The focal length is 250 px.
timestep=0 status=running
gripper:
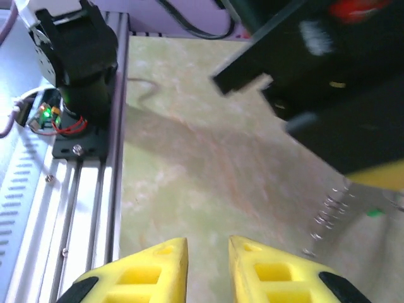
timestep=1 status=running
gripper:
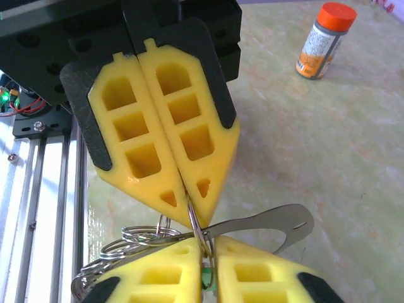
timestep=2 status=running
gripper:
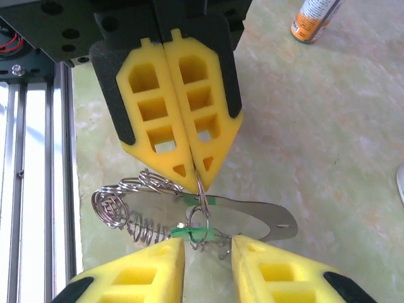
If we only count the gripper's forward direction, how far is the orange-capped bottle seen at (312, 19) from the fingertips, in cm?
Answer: 37.2 cm
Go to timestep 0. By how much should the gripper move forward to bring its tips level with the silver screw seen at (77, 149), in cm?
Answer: 23.0 cm
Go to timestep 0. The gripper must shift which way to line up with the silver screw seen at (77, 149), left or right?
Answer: left
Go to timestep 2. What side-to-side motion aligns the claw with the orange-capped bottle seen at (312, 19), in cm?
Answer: 17.2 cm to the right
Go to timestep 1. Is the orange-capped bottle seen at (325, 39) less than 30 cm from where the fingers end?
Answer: no
